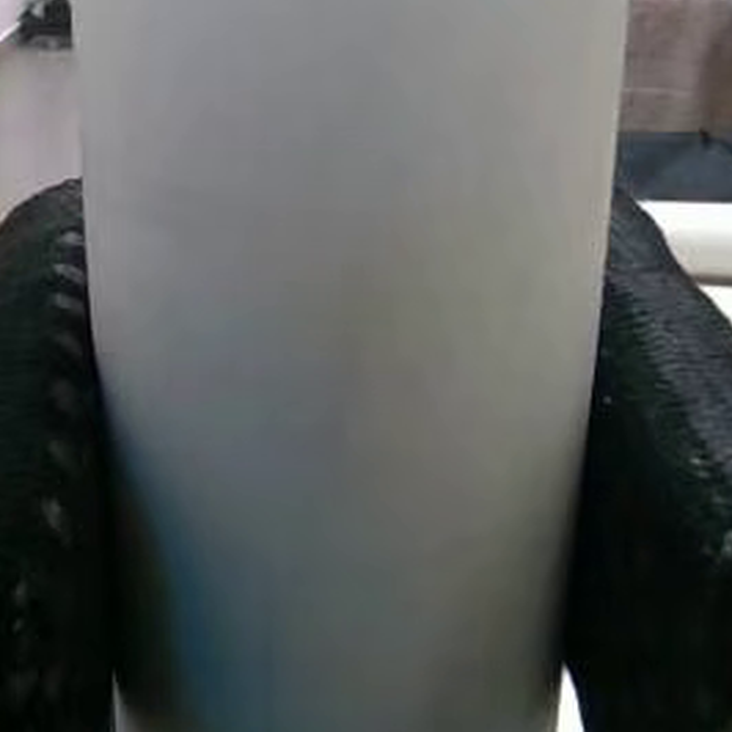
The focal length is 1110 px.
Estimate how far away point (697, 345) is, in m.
0.067
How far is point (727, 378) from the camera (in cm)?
6.4
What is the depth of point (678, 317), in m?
0.069
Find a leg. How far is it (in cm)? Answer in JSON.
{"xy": [337, 111], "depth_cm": 5.6}
